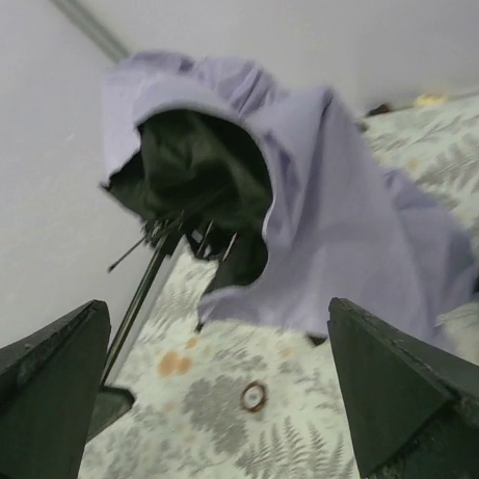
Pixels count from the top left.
**Question:** Distance between end-effector fingertips and the lavender fabric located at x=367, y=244?
1. 125 mm
2. 82 mm
**Answer:** 1.

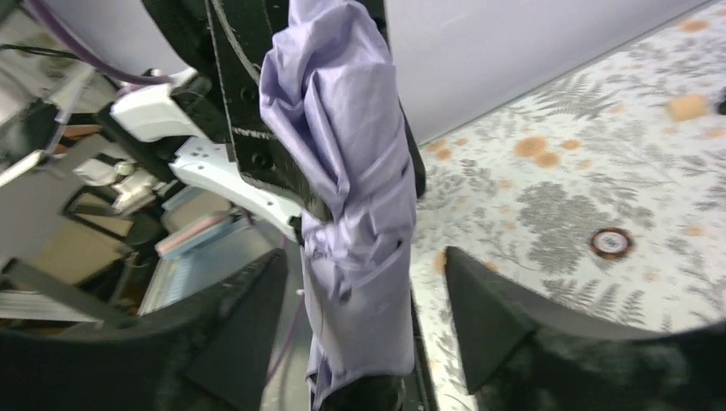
**Question:** Distance between end-effector fingertips and the fabric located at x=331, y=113?
1. 107 mm
2. 64 mm
3. 180 mm
4. 38 mm
**Answer:** 2.

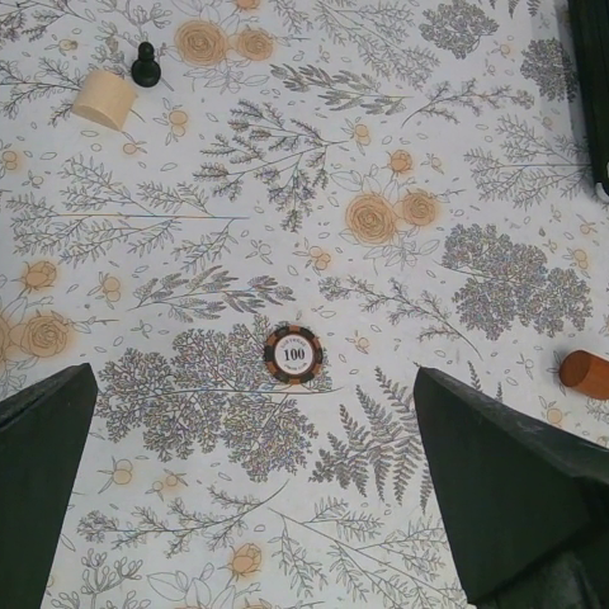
**Question:** Distance between end-effector fingertips and the poker chip?
1. 103 mm
2. 462 mm
3. 218 mm
4. 49 mm
**Answer:** 3.

